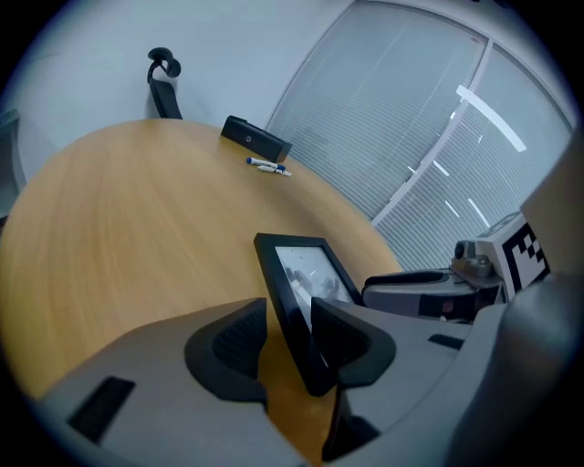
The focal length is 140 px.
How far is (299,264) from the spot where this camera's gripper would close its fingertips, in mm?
38

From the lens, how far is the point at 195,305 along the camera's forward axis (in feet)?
0.278

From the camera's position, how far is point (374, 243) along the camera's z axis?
0.426 metres

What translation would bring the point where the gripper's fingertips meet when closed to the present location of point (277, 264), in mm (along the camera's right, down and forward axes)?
(-22, -23, 19)

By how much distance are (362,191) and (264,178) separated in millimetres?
659

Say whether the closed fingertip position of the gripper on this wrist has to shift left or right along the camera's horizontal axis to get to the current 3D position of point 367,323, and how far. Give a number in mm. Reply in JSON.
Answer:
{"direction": "right", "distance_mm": 28}

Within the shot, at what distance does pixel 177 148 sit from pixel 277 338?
394 millimetres

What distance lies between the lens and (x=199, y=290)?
0.093m

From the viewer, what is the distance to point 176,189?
152 millimetres

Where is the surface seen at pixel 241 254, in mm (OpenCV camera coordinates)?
(-54, 23, 140)

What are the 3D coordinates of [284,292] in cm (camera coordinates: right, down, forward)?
(-0.7, 5.3, 11.6)

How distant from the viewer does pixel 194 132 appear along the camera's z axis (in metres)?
0.347

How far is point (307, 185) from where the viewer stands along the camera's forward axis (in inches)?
18.68

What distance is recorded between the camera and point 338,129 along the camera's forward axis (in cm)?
73.3

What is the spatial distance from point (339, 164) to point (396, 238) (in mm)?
560

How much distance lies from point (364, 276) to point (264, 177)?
314mm

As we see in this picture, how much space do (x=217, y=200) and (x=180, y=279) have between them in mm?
124

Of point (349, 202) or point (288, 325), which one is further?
point (349, 202)

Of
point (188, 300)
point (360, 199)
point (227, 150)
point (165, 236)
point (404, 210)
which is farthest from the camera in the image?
point (360, 199)

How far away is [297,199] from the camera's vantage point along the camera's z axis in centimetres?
32.4

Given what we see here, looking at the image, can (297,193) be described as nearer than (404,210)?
Yes

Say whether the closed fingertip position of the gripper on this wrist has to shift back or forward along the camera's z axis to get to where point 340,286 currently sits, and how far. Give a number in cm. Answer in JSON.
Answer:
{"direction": "forward", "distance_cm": 3.6}

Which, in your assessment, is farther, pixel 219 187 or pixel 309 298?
pixel 219 187

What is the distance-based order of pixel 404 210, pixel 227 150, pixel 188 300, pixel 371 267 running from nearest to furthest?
pixel 188 300 < pixel 371 267 < pixel 227 150 < pixel 404 210

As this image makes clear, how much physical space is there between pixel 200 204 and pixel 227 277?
0.107m

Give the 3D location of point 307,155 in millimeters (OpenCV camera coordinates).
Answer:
(104, -547, 906)

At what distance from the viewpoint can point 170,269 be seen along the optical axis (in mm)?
90
